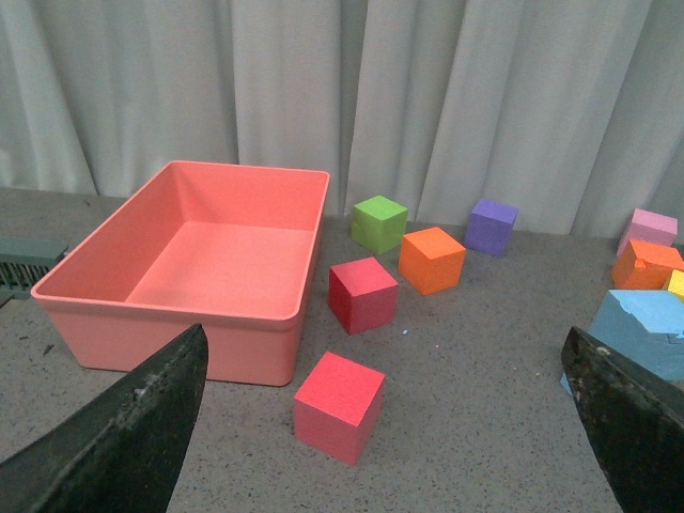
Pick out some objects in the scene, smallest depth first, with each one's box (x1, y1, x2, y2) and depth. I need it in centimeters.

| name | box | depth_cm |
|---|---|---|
| pink cube | [294, 352, 385, 465] | 34.3 |
| light blue cube | [588, 290, 684, 380] | 35.5 |
| pink cube | [328, 256, 399, 335] | 47.0 |
| yellow cube | [663, 269, 684, 301] | 51.2 |
| orange cube | [399, 227, 466, 295] | 53.4 |
| gray metal object | [0, 237, 67, 299] | 54.3 |
| orange cube | [612, 239, 684, 290] | 56.1 |
| green cube | [352, 196, 408, 254] | 62.5 |
| pink plastic bin | [32, 161, 329, 386] | 63.0 |
| pink cube | [617, 208, 678, 255] | 63.6 |
| purple cube | [465, 198, 518, 256] | 64.1 |

